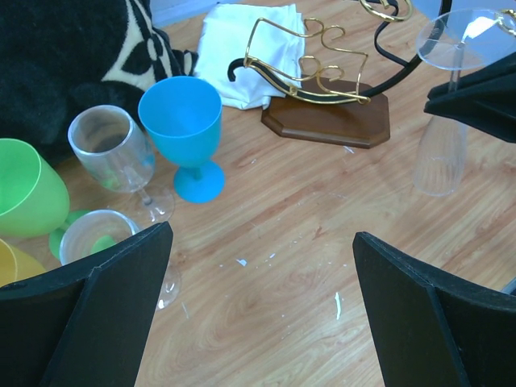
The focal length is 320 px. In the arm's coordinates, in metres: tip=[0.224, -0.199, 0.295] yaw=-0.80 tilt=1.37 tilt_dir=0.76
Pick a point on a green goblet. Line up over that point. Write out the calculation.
Green goblet: at (35, 197)
Spot straight below the gripper: (250, 316)
Offset right in the picture ≈ -0.198 m
Offset up in the picture ≈ 0.073 m
Picture right, in the arm's axes = (cos(yaw), sin(yaw)) = (cos(-0.80), sin(-0.80)) = (0.697, -0.717)
Picture up, in the arm's axes = (-sin(yaw), cos(yaw)) = (0.717, 0.697)
Move = offset right × picture right + offset up × picture up = -0.198 × (0.697, -0.717) + 0.073 × (0.717, 0.697) = (-0.086, 0.193) m
Goal = tip + move = (0.224, -0.199) + (-0.086, 0.193) = (0.138, -0.006) m
Distance to move = √((-0.086)² + 0.193²) = 0.211 m
Lined up to begin with (within 0.02 m)? 0.211 ≥ 0.02, so no
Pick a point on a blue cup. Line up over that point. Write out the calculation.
Blue cup: at (180, 110)
Spot straight below the gripper: (250, 316)
Offset right in the picture ≈ -0.094 m
Offset up in the picture ≈ 0.209 m
Picture right, in the arm's axes = (cos(yaw), sin(yaw)) = (cos(-0.80), sin(-0.80)) = (0.697, -0.717)
Picture up, in the arm's axes = (-sin(yaw), cos(yaw)) = (0.717, 0.697)
Move = offset right × picture right + offset up × picture up = -0.094 × (0.697, -0.717) + 0.209 × (0.717, 0.697) = (0.084, 0.213) m
Goal = tip + move = (0.224, -0.199) + (0.084, 0.213) = (0.308, 0.014) m
Distance to move = √(0.084² + 0.213²) = 0.229 m
Lined up to begin with (within 0.02 m)? 0.229 ≥ 0.02, so no
